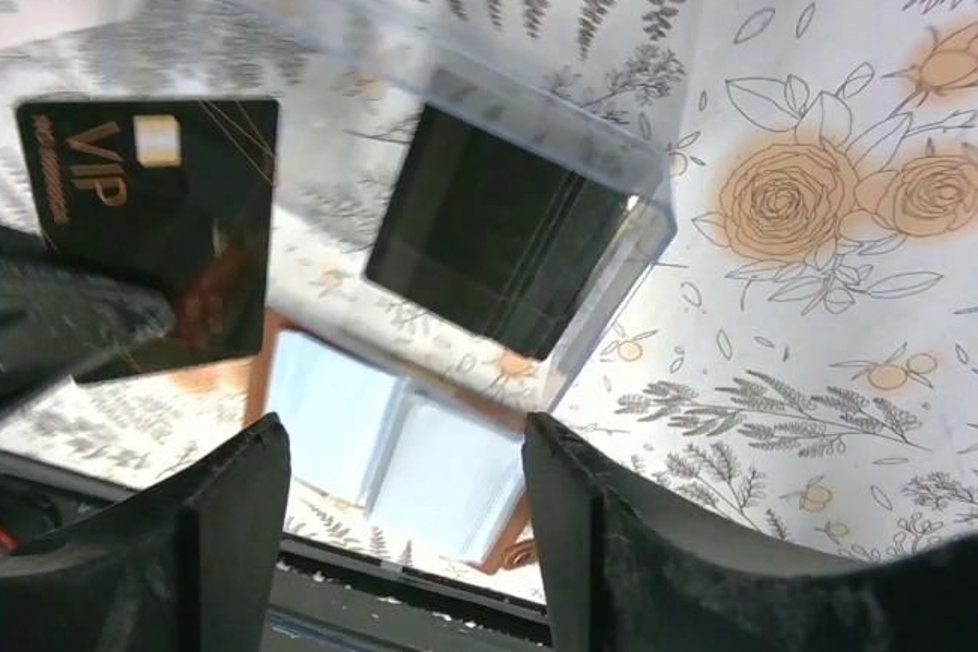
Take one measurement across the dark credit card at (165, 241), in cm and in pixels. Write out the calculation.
Actual span ~ 5.1 cm
Opposite edges: (45, 241), (268, 241)
Apparent span = 268 - 45 = 223 px
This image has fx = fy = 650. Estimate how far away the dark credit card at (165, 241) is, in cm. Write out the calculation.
Distance = focal length * actual span / apparent span = 650 * 5.1 / 223 = 14.9 cm
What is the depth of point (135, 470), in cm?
42.5
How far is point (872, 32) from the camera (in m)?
0.186
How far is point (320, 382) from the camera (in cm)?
31.9
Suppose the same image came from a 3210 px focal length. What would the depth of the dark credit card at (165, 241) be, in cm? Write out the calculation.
Distance = focal length * actual span / apparent span = 3210 * 5.1 / 223 = 73.4 cm
